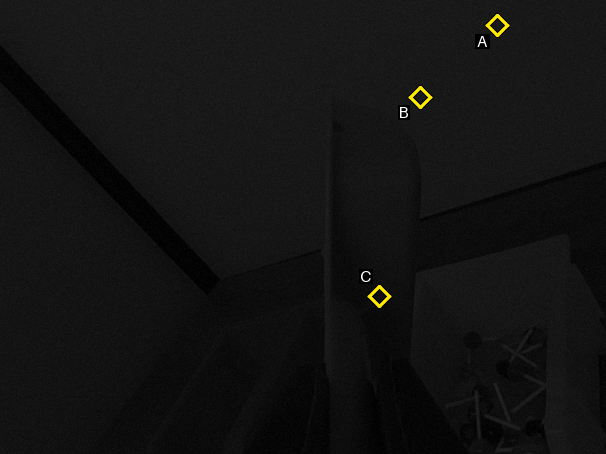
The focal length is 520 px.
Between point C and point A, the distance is 445 mm.
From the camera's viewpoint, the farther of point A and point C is point A.
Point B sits 560 mm from the camera.
